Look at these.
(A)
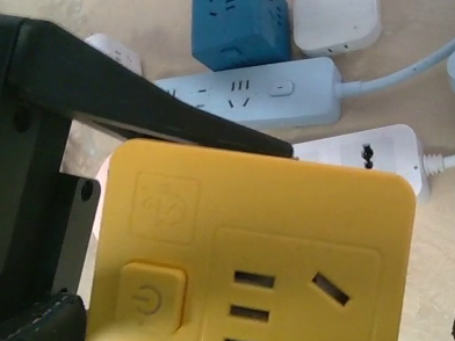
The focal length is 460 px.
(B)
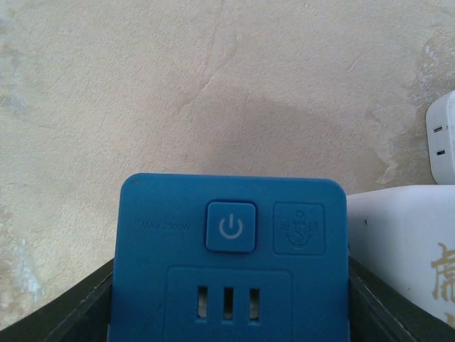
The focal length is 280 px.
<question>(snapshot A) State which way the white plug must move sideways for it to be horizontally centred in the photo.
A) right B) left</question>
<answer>B</answer>
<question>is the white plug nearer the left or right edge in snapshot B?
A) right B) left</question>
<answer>A</answer>
